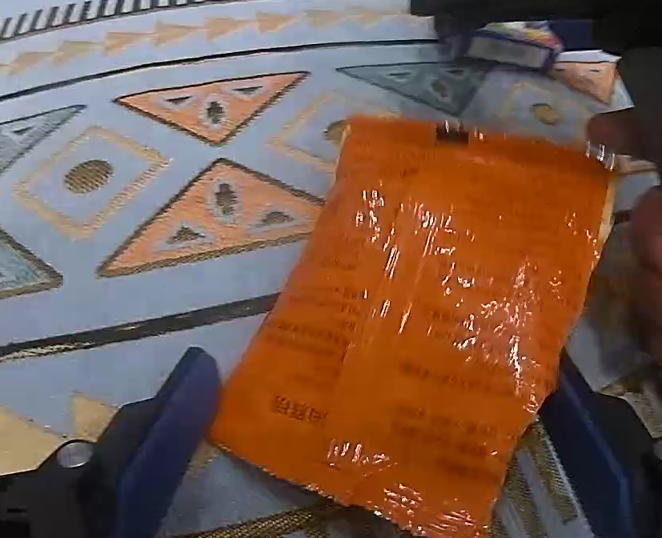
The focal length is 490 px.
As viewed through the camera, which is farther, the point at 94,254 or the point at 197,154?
the point at 197,154

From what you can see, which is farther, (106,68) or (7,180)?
(106,68)

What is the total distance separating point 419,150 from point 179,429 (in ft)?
0.297

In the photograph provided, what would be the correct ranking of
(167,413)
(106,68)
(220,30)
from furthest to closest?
(220,30), (106,68), (167,413)

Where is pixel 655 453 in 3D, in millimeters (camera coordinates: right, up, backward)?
(55, -33, -67)

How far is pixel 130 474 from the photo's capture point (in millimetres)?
75

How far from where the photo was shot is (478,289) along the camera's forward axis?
0.345 feet

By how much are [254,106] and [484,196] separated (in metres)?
0.110

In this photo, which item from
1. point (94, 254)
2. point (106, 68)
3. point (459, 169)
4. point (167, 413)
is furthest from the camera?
point (106, 68)

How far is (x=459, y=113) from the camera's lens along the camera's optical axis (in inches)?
7.81

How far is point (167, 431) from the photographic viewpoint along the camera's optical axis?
3.53 inches

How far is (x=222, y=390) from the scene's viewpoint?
119 millimetres

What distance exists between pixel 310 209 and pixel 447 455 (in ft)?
0.303

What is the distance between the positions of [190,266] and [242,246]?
17 millimetres

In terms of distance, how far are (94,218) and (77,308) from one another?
34 mm

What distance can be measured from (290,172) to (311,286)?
61 mm

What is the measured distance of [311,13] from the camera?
0.773ft

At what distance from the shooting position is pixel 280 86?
19.6 cm

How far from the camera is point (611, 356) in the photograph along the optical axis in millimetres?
137

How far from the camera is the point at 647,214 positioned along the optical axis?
0.116 m

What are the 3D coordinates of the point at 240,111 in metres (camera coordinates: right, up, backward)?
(-0.036, 0.061, -0.184)

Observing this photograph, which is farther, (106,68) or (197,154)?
(106,68)

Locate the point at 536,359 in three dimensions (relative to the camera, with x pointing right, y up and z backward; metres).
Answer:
(0.043, -0.020, -0.096)
